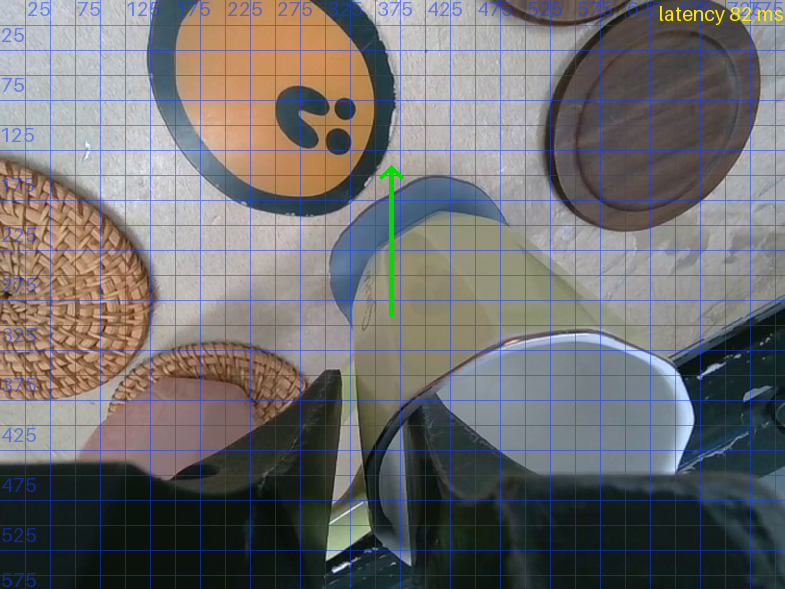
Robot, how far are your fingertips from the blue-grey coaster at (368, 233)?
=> Roughly 7.4 centimetres.
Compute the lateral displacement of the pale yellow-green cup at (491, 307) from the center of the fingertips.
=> 3.0 centimetres right.
